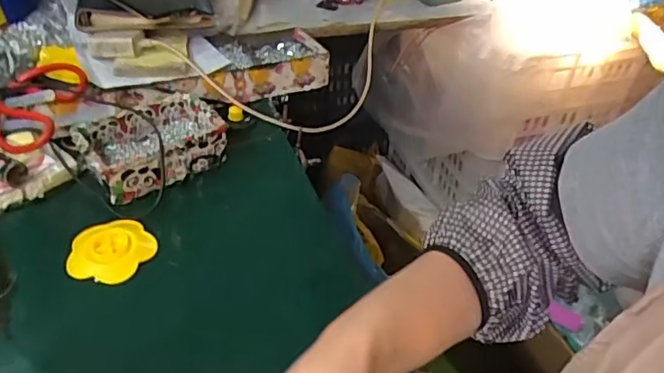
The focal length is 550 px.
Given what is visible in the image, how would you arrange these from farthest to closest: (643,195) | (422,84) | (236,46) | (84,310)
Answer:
(422,84)
(236,46)
(84,310)
(643,195)

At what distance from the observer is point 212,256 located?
1.776ft

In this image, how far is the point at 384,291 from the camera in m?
0.324

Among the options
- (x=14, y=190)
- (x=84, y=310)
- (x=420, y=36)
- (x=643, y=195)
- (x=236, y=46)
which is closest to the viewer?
(x=643, y=195)

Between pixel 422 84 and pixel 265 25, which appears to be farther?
pixel 422 84

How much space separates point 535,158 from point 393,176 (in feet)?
2.832

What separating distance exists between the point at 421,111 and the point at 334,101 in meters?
0.357

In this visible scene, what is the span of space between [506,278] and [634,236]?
0.302 feet

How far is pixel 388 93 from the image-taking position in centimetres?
102.3

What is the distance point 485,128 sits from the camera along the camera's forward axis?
3.008 ft

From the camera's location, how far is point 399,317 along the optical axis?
312 mm

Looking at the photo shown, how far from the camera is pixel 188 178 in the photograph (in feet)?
2.051

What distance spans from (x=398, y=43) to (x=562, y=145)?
695 mm

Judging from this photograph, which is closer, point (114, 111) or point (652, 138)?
point (652, 138)

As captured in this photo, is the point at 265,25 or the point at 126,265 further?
the point at 265,25

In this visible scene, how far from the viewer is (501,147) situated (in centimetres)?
96.8

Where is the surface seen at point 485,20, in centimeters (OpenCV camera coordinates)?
(24.0, -26.0, 85.6)

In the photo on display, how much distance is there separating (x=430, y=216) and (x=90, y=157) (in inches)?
29.51

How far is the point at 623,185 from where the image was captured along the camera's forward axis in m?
0.293

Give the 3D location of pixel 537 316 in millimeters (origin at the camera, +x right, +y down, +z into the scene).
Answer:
(138, 87, 367)

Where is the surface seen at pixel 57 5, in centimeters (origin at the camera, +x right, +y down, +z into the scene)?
(-37.3, -24.6, 74.1)

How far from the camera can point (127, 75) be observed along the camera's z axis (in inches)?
26.75

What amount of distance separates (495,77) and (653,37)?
25.8cm
